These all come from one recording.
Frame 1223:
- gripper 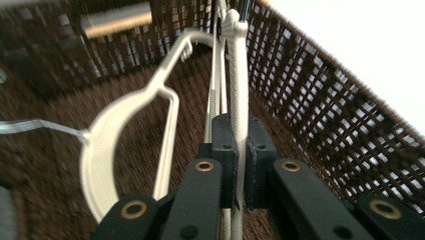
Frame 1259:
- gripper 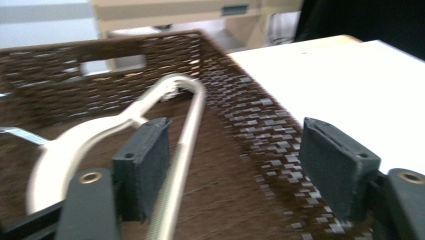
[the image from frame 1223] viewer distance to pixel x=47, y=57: 23.8 cm
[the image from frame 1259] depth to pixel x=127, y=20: 129.4 cm
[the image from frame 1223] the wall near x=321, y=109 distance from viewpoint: 21.2 cm
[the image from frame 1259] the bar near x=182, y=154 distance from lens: 29.4 cm
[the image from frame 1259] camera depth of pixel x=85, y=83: 30.4 cm
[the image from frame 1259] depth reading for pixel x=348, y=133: 36.0 cm
